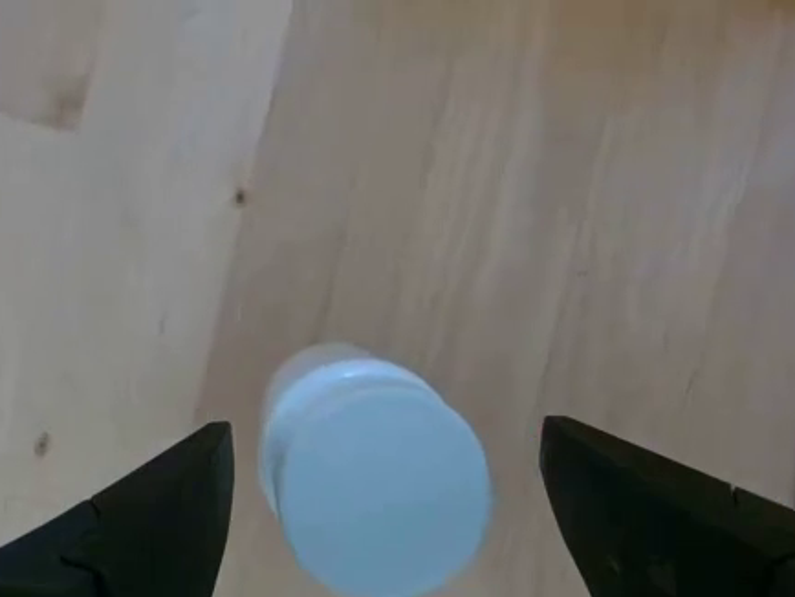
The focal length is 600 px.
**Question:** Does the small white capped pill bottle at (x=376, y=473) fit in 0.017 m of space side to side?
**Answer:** no

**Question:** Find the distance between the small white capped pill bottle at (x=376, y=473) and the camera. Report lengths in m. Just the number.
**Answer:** 0.096

